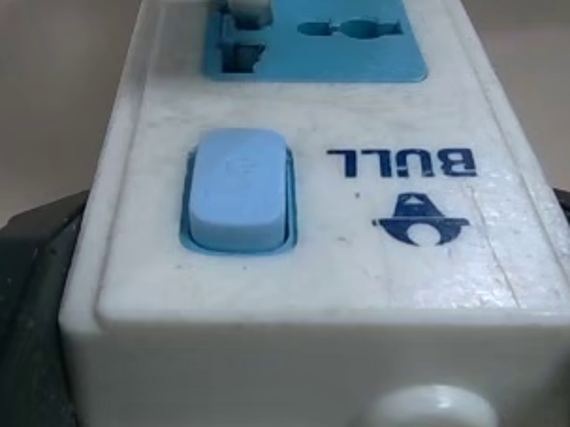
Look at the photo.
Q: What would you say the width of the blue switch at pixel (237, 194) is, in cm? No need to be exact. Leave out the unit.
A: 1
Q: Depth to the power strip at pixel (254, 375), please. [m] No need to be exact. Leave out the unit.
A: 0.08
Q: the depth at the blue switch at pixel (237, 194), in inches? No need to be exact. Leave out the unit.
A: 3
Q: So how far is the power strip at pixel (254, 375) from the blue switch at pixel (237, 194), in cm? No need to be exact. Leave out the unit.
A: 2
